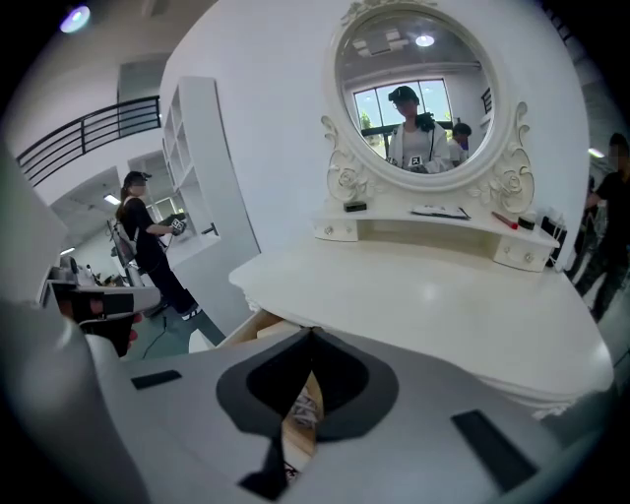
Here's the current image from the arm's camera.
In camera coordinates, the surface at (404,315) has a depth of 204 mm.
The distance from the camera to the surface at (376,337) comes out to 189 mm.
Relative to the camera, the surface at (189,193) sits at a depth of 1114 mm.
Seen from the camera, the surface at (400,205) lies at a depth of 407 mm.
